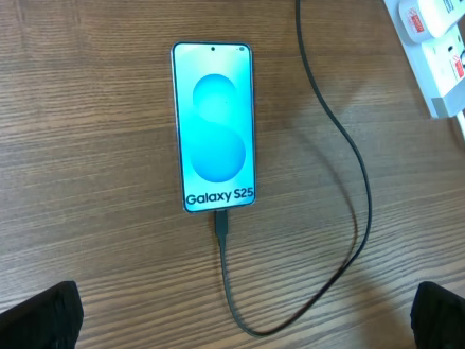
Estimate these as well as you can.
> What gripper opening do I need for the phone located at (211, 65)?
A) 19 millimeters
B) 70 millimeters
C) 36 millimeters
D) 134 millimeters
B
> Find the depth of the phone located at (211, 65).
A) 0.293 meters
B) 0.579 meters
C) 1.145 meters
A
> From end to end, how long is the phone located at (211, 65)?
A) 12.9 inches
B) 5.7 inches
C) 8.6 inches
B
